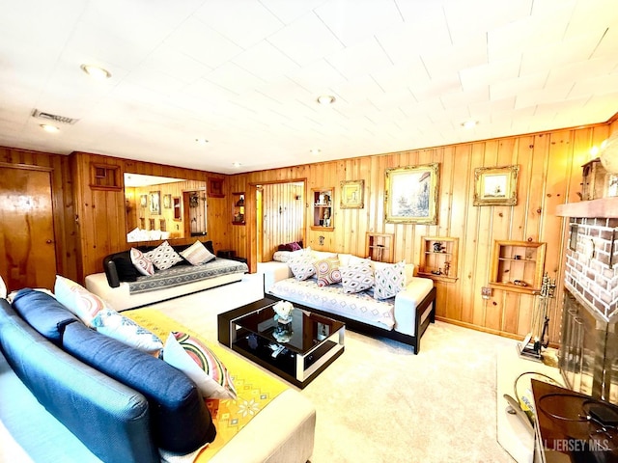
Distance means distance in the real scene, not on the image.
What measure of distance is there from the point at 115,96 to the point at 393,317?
3244 mm

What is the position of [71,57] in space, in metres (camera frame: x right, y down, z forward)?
(-1.40, -1.03, 1.50)

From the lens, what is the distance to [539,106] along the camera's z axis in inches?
84.5

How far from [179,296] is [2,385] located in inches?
114

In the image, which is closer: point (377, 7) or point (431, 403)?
point (377, 7)

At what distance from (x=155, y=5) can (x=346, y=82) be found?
3.73 feet

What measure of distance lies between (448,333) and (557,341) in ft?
3.49

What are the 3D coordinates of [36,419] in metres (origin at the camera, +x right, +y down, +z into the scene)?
(-1.30, 0.89, 1.21)

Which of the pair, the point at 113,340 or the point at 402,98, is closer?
the point at 113,340

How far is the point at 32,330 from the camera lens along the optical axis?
1349mm

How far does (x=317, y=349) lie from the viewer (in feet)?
7.89

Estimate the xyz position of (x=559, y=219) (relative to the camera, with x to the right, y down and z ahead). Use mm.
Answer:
(2696, -130, 2729)

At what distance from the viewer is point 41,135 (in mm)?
3094

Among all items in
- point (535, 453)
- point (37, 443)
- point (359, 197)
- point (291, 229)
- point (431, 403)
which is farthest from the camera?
point (291, 229)

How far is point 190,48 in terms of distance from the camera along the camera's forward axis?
55.4 inches

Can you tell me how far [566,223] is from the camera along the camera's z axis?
2.66m

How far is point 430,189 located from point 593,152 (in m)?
1.53

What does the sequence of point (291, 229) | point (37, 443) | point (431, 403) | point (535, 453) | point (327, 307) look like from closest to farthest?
point (37, 443)
point (535, 453)
point (431, 403)
point (327, 307)
point (291, 229)

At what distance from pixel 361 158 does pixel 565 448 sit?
11.9ft

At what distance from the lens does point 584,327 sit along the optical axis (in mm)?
1813

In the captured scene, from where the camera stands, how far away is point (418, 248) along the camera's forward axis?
142 inches

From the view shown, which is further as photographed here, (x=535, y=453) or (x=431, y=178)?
(x=431, y=178)

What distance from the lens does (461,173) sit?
3.28m
